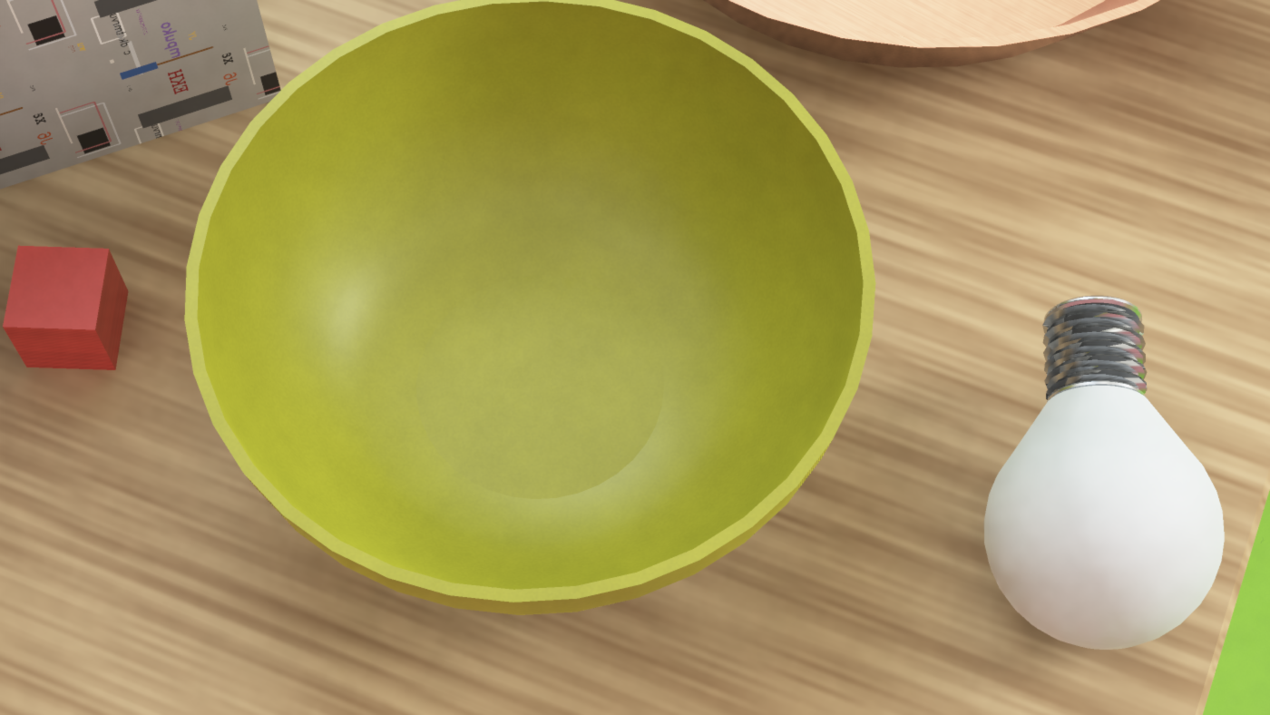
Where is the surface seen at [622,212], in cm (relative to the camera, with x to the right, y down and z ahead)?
(-0.3, -4.0, 57.3)

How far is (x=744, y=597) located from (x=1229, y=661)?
32.71 inches

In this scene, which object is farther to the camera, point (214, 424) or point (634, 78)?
point (634, 78)

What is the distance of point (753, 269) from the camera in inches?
21.84

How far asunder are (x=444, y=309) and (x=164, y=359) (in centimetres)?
7.7

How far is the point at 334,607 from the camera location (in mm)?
535

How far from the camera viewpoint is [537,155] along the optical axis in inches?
22.49

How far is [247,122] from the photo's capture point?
1.968 feet

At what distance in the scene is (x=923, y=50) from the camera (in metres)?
0.565

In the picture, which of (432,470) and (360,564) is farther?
(432,470)

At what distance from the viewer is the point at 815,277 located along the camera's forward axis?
1.756ft

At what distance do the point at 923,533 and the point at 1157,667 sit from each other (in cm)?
6.8

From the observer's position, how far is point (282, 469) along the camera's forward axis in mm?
512

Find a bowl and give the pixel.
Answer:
[530, 302]

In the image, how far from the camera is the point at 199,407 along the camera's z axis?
56.0 cm

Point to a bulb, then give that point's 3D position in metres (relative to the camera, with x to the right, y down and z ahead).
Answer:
[1101,494], at (0.109, 0.032, 0.488)

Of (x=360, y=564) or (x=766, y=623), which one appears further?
(x=766, y=623)

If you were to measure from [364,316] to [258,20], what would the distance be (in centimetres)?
8.6

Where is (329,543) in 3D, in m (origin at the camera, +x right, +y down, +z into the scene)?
(-0.069, 0.042, 0.473)
